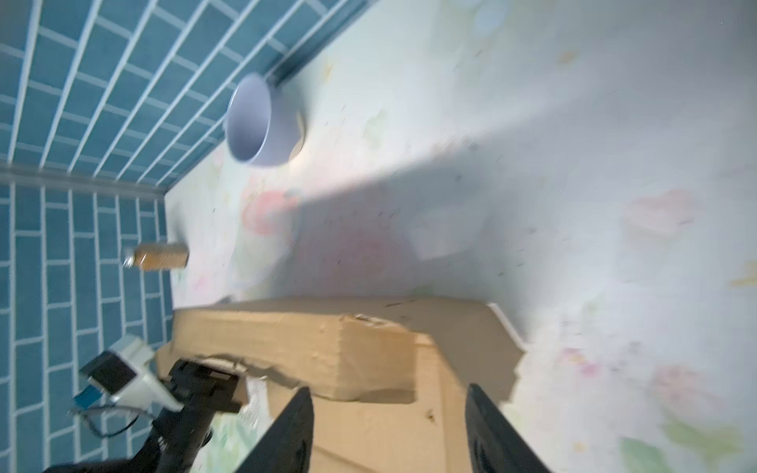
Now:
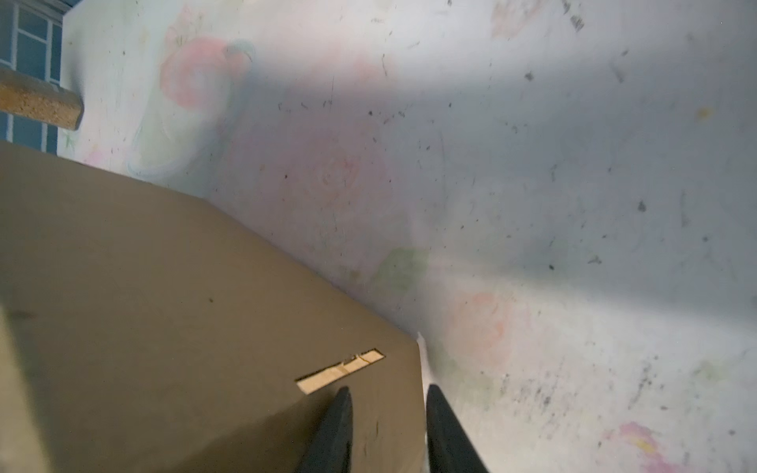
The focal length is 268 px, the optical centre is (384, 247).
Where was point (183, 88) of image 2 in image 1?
[260, 223]
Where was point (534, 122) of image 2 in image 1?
[466, 201]
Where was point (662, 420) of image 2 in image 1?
[576, 339]
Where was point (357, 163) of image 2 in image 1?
[380, 244]
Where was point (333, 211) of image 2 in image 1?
[373, 275]
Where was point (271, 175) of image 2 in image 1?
[329, 263]
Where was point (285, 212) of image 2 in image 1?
[343, 283]
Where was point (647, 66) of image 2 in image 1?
[509, 163]
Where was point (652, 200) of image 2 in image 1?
[533, 226]
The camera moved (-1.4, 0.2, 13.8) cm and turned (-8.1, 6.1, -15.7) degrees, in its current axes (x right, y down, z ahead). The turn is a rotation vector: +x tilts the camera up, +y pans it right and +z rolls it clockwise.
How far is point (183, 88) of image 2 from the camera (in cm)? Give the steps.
In image 1: (260, 223)
Lens distortion: small, but non-square pixels can throw off triangulation
Depth ≈ 32.3 cm
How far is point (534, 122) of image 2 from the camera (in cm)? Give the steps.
In image 1: (466, 201)
Lens distortion: small
With the camera's turn undone = (466, 201) rotated by (8.1, -6.1, 15.7) degrees = (452, 184)
Disparity in x = 452 − 534 = -82 px
Pixels from centre = 452 − 384 = 68 px
Depth = (focal length × move right − pixels from centre × move ahead) / disparity = (268 × (-1.4) − 68 × 13.8) / (-82) = (-375.2 − 938.4) / (-82) = -1313.6 / (-82) = 16.0 cm
